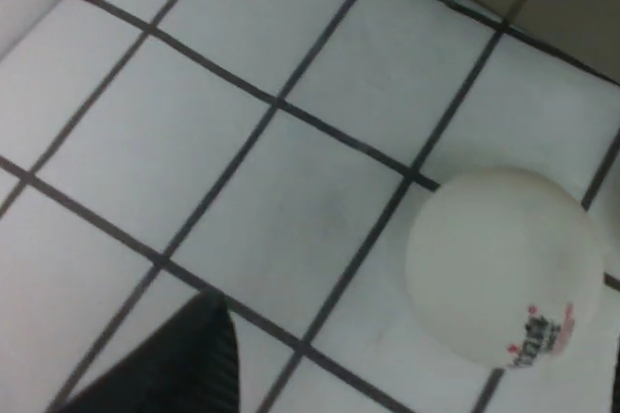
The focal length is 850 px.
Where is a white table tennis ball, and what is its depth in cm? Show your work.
Position in the image: (502, 261)
Opposite edges: (405, 267), (603, 267)
Size in pixels = 603 - 405 = 198 px
Real size ~ 3.9 cm
Depth = focal length * real size / size in pixels = 850 * 3.9 / 198 = 16.7 cm
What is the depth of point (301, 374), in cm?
18.6
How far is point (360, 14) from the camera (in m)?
0.23
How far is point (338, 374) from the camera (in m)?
0.19
